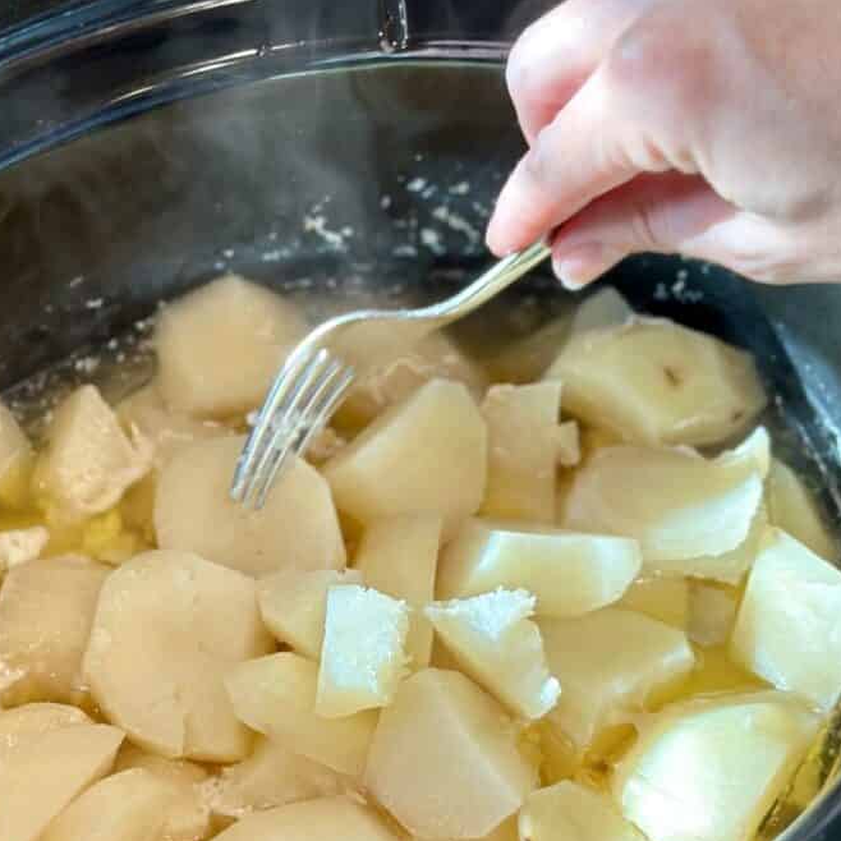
### I want to know how far the metal fork is from the camera. Use millimetres.
Approximately 585 millimeters

